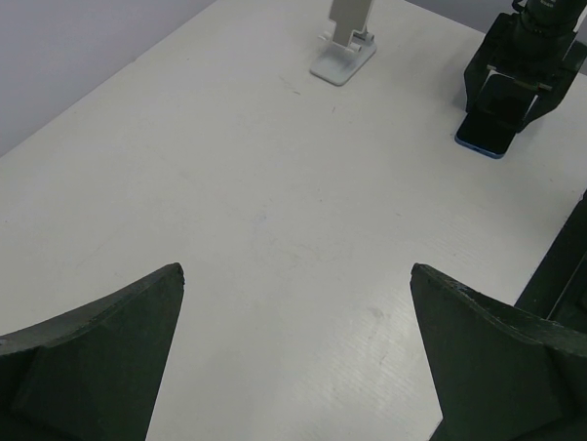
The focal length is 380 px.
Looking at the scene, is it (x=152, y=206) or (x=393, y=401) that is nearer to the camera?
(x=393, y=401)

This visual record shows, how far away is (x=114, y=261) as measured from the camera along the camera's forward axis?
0.492 meters

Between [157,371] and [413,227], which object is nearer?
[157,371]

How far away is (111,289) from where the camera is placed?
0.475 m

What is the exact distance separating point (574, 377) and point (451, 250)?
42.7 cm

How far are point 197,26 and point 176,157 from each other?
11.57 inches

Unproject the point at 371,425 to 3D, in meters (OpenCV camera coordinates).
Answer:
(0.080, 0.208, 0.379)

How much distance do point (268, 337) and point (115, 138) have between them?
391 mm

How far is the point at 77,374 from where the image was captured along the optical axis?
8.0cm

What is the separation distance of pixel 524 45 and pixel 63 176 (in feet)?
2.088

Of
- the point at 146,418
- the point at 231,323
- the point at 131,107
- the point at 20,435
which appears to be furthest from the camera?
the point at 131,107

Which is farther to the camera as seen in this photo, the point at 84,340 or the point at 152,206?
the point at 152,206

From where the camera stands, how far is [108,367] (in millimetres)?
93

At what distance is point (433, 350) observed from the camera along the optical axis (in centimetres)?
12.3

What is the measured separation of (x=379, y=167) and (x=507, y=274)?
20.8 centimetres

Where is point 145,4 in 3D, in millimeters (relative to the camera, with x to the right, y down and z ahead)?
(-244, -357, 639)

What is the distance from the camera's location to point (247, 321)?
1.447ft

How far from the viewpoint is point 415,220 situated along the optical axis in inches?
18.96

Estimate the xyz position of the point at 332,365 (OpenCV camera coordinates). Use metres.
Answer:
(0.043, 0.157, 0.410)

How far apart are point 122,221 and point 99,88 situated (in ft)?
0.896

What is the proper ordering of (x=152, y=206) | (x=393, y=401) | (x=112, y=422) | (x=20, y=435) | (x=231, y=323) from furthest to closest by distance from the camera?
1. (x=152, y=206)
2. (x=231, y=323)
3. (x=393, y=401)
4. (x=112, y=422)
5. (x=20, y=435)

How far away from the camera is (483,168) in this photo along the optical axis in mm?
509

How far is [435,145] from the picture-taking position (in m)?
0.533
